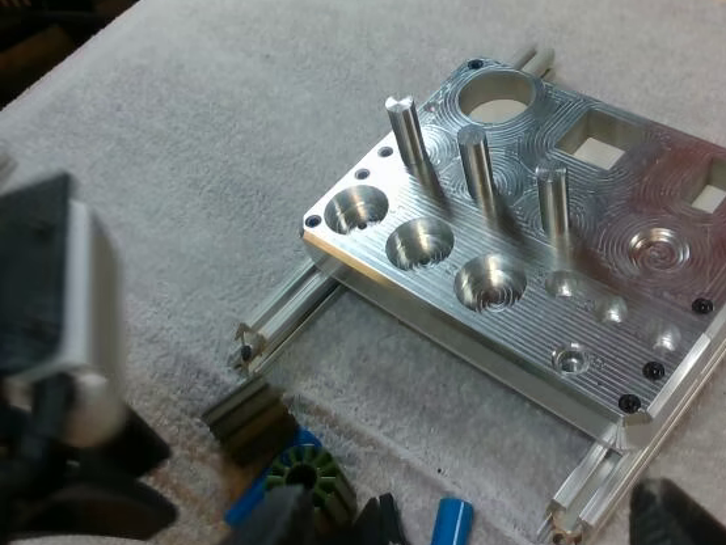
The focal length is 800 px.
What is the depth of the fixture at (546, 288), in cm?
47.0
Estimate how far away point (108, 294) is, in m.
0.254
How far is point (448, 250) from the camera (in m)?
0.455
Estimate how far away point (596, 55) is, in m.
0.607
